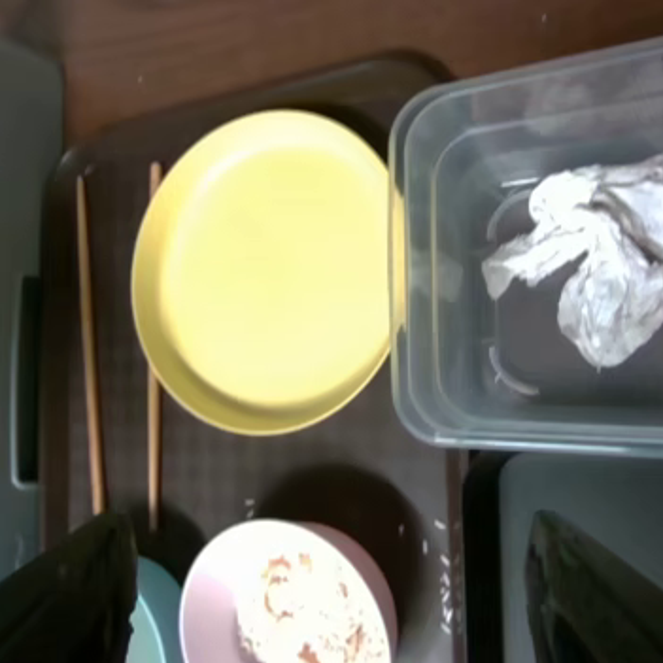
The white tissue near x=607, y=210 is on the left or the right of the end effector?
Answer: right
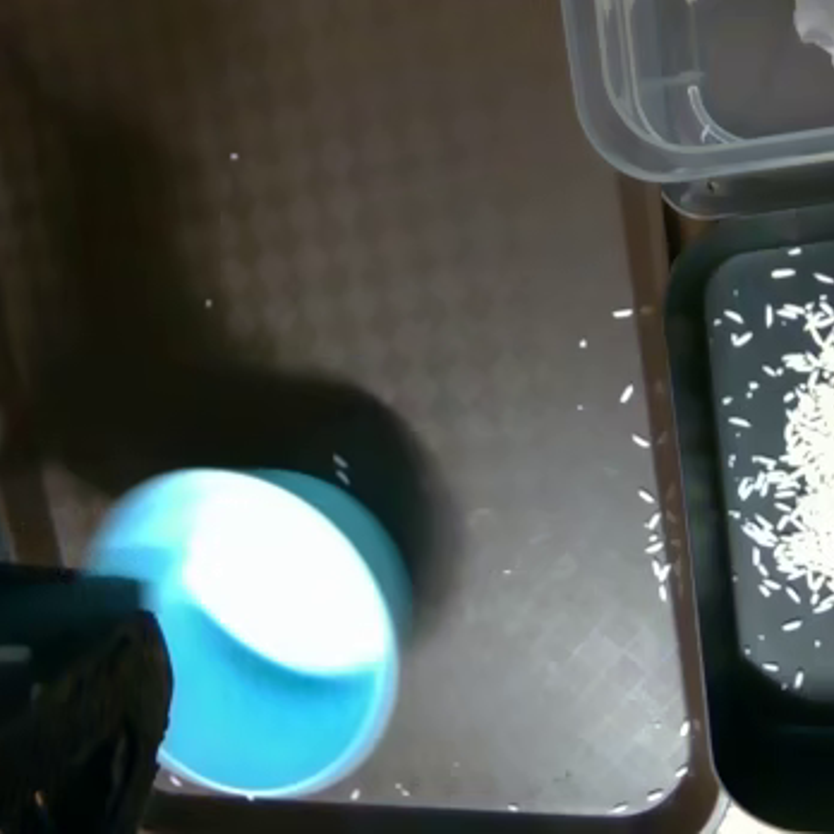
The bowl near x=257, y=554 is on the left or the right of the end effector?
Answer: left
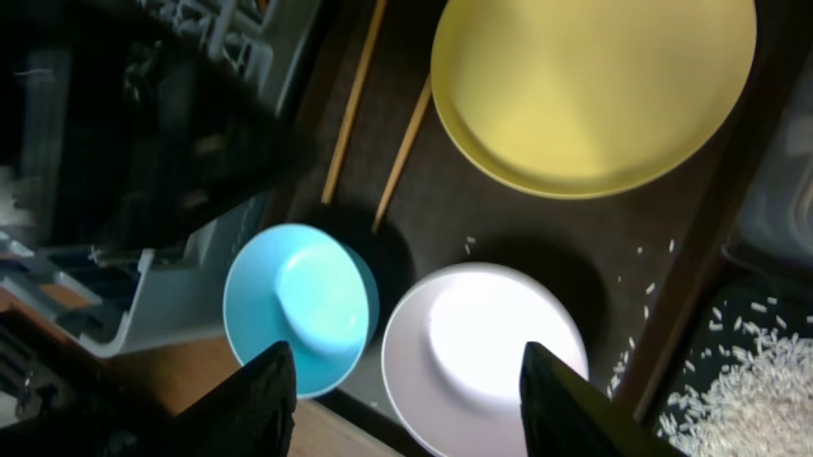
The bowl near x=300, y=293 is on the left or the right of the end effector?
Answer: left
